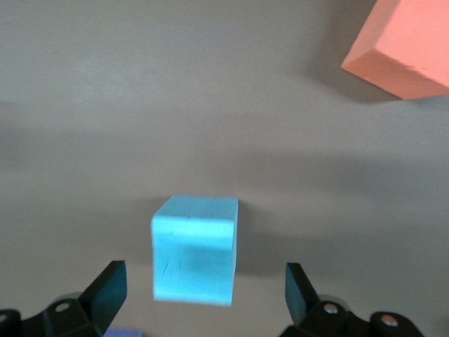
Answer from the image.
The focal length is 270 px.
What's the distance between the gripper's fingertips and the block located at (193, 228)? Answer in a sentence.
It measures 1.3 inches.
